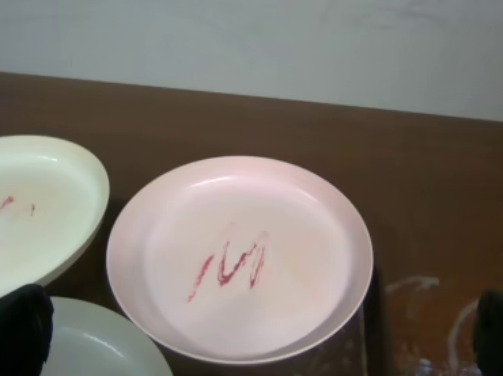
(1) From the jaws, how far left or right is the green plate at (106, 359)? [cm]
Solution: Left: 9.2 centimeters
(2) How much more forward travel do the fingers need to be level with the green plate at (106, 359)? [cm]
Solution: 11.3 centimeters
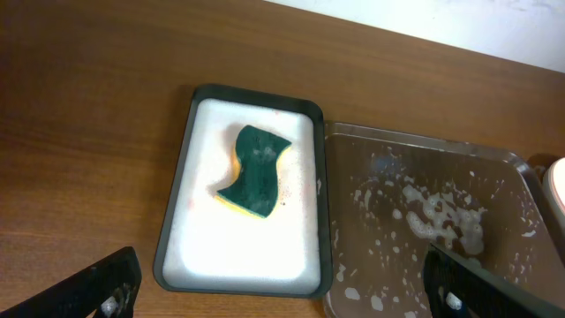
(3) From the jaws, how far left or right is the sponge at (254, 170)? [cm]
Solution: Left: 3.6 centimeters
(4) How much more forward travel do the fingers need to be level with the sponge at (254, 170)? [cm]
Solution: 24.6 centimeters
